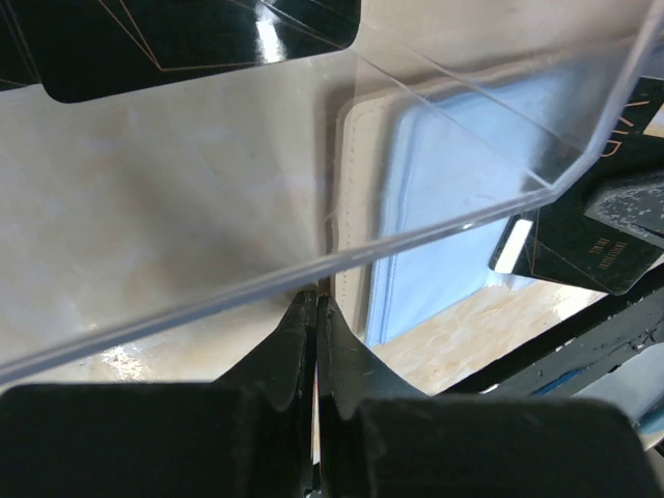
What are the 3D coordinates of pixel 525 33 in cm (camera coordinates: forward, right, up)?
(12.1, 5.2, 5.8)

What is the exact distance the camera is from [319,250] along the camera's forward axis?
0.448 feet

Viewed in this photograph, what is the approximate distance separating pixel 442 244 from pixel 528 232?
3.5 cm

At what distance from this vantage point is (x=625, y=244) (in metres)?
0.163

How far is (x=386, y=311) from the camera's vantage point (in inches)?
6.80

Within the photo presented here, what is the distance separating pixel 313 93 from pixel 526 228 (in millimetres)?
103

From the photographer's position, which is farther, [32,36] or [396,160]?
[396,160]

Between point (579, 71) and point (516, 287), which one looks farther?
point (516, 287)

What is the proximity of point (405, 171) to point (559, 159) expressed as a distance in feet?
0.201

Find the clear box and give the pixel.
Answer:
[178, 208]

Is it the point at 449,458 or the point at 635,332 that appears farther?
the point at 635,332

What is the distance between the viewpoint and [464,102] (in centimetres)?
12.3

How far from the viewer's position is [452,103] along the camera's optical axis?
0.401 ft

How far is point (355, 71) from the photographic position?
0.104 metres

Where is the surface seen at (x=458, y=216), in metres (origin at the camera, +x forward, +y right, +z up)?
(0.152, 0.042, 0.011)

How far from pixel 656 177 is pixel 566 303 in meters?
0.144

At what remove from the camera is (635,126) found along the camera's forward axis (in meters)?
0.139

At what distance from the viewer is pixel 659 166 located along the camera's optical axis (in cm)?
14.2
